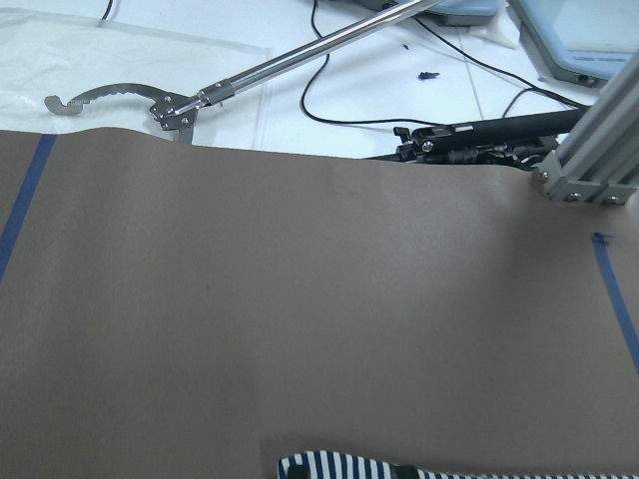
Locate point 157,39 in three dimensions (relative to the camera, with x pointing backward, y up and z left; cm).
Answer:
(-55.5, 24.3, 19.5)

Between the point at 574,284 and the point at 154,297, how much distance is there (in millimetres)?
280

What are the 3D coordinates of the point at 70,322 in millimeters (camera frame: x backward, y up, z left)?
(-260, -45, 140)

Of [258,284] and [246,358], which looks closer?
[246,358]

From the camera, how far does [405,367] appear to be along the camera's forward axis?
0.901ft

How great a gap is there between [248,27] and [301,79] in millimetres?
110

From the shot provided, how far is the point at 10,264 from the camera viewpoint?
10.73 inches

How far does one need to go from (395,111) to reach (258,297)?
35.6 cm

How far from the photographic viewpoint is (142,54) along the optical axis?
53.7cm

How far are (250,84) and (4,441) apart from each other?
0.387 meters

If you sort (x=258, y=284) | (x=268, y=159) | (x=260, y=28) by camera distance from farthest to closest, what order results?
1. (x=260, y=28)
2. (x=268, y=159)
3. (x=258, y=284)

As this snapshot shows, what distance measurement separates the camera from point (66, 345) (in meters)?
0.253

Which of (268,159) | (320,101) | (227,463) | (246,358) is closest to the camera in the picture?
(227,463)

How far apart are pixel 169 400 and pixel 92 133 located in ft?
0.662

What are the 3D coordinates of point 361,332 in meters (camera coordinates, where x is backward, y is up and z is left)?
(-0.282, -0.055, -0.025)

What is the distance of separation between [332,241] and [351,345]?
0.239ft

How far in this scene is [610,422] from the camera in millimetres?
275

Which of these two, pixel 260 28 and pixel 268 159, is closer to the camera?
pixel 268 159

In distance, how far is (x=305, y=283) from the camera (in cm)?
29.4

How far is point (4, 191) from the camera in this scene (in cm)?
29.8

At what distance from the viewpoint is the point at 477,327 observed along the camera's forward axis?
11.63 inches

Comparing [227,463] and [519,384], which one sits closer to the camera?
[227,463]

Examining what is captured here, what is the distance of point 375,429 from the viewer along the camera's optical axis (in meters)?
0.254
